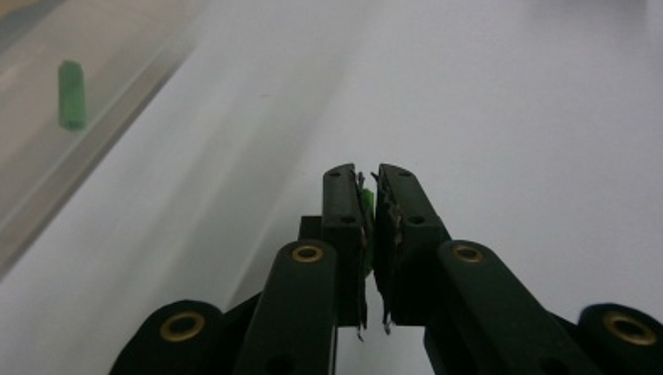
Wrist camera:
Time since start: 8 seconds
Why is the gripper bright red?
It isn't red; it's black.

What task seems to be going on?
Moving small green pieces

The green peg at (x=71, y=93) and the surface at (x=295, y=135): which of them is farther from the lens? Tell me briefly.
The surface at (x=295, y=135) is farther.

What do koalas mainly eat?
Eucalyptus leaves

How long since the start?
8 seconds

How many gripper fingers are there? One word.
Two

